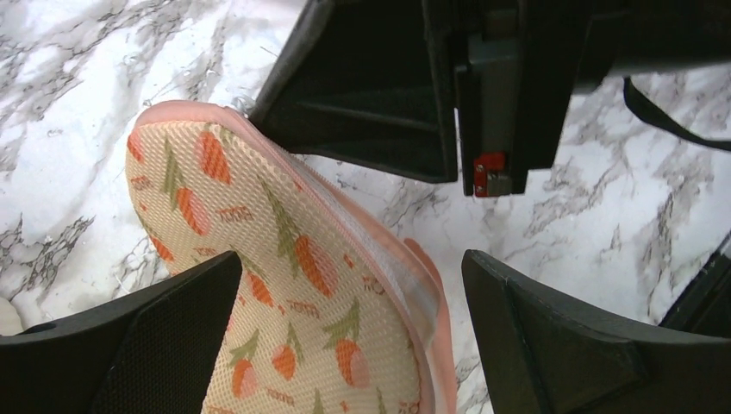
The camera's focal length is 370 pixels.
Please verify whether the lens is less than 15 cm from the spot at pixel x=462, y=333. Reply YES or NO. NO
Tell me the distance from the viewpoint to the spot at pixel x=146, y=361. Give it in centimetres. 8.3 cm
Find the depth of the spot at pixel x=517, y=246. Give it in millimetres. 287 mm
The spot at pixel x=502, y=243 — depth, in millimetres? 287 mm
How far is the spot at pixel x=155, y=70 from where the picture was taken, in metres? 0.314 m
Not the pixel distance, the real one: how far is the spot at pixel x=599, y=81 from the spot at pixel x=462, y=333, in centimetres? 23.2 cm
